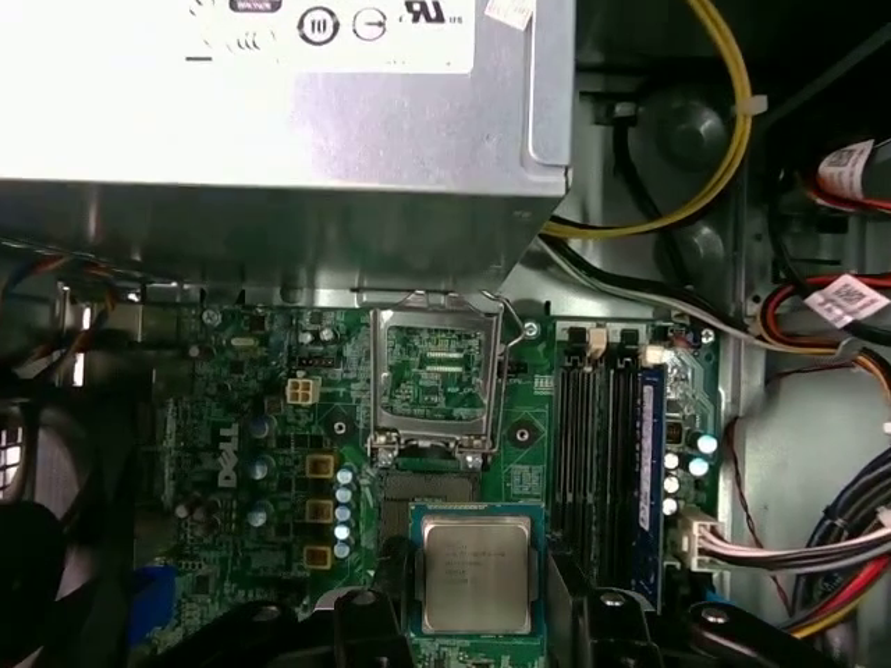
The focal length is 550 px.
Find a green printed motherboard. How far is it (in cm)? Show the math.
Pixel: (295, 462)
Edges: (153, 481), (713, 498)
Apparent span = √((713 - 153)² + (498 - 481)²) = 560 px
Physical span ≈ 23.3 cm
Depth = focal length × physical span / apparent span = 550 × 23.3 / 560 = 22.9 cm
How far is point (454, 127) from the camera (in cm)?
8.7
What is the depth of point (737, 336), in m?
0.22
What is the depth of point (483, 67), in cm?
8.7
